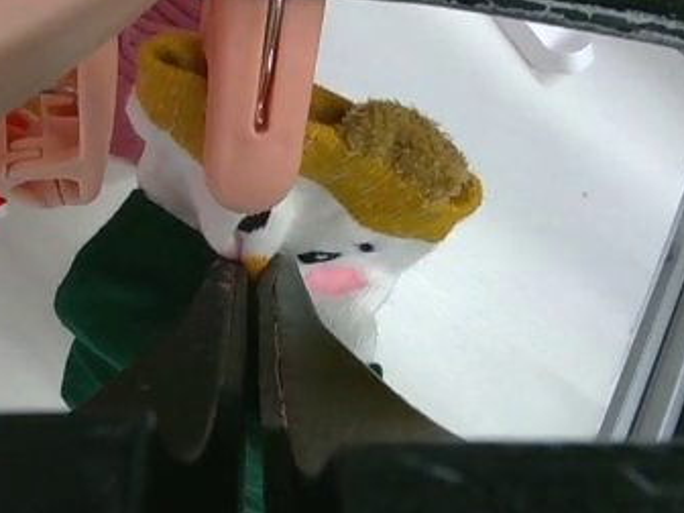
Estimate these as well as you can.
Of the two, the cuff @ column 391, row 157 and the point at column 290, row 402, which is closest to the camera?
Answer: The point at column 290, row 402.
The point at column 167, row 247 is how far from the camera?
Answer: 6.1in.
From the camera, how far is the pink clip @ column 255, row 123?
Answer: 4.3in.
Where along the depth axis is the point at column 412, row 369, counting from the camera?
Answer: 16.8in.
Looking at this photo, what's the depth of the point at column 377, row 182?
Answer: 5.2in.
